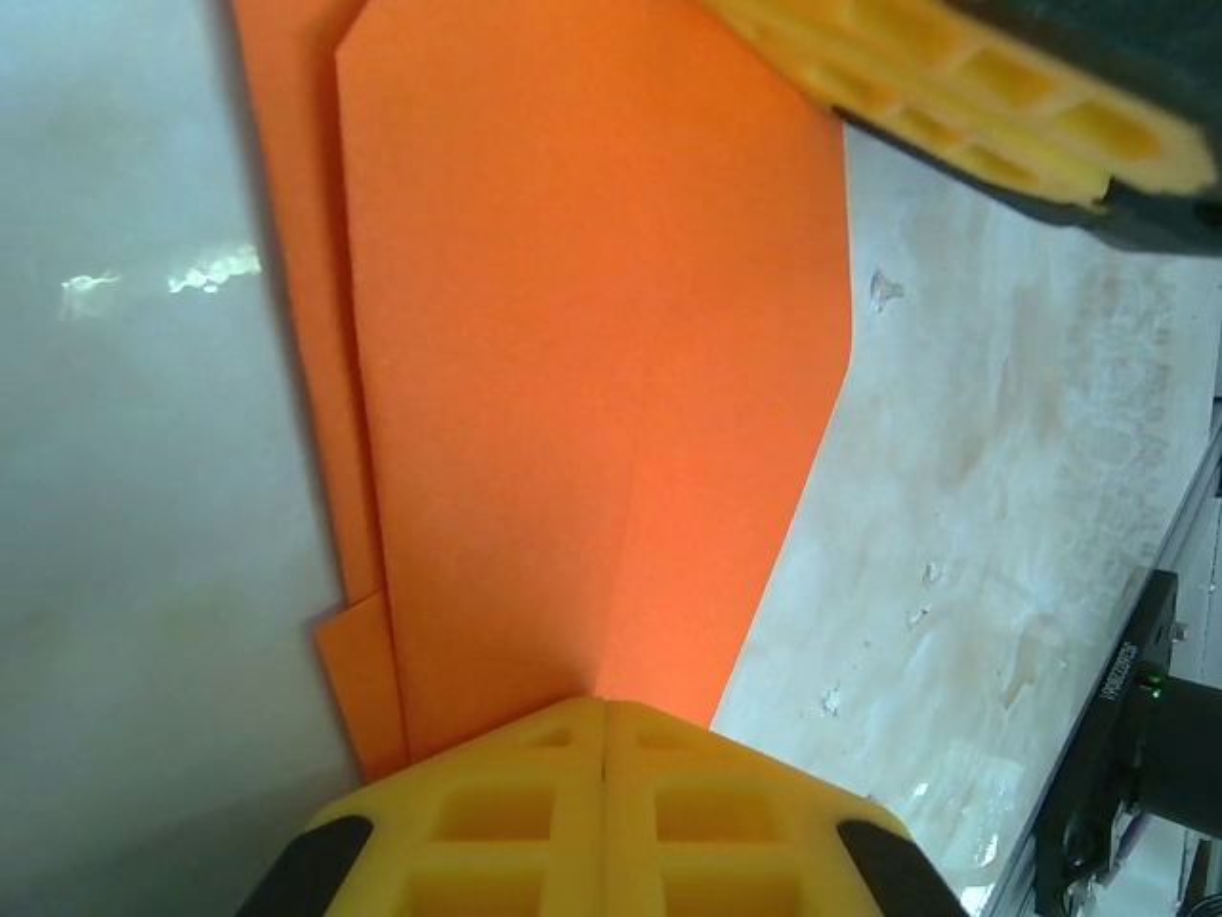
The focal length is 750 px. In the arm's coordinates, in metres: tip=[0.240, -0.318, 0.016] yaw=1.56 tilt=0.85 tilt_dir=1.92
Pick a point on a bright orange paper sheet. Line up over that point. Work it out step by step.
Bright orange paper sheet: at (592, 383)
Going straight down, the gripper lands at: (584, 728)
Error right in the image ≈ 0.000 m
Error up in the image ≈ 0.044 m
Image right, in the arm's axes = (cos(yaw), sin(yaw)) = (cos(1.56), sin(1.56)) = (0.011, 1.000)
Image up, in the arm's axes = (-sin(yaw), cos(yaw)) = (-1.000, 0.011)
Move = error right * image right + error up * image up = 0.000 * (0.011, 1.000) + 0.044 * (-1.000, 0.011) = (-0.044, 0.000) m
Target = tip + move = (0.240, -0.318) + (-0.044, 0.000) = (0.196, -0.318) m
Length of the move = sqrt((-0.044)^2 + 0.000^2) = 0.044 m
Lined up before moving (within 0.02 m)? 0.044 >= 0.02, so no
